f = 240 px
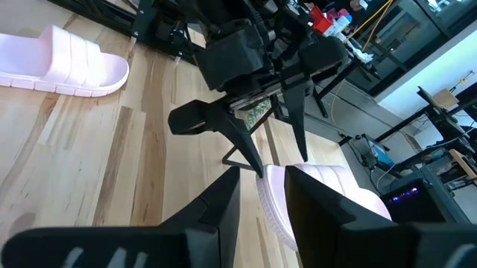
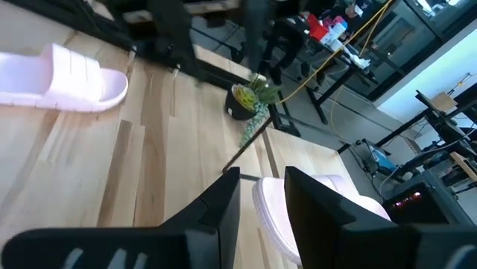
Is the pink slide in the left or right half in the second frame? Left
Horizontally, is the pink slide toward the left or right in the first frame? Left
